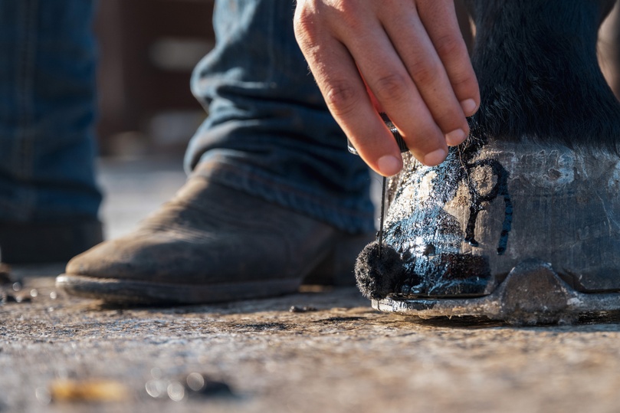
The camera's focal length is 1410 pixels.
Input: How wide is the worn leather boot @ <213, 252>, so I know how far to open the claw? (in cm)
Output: I'd estimate 9.3 centimetres.
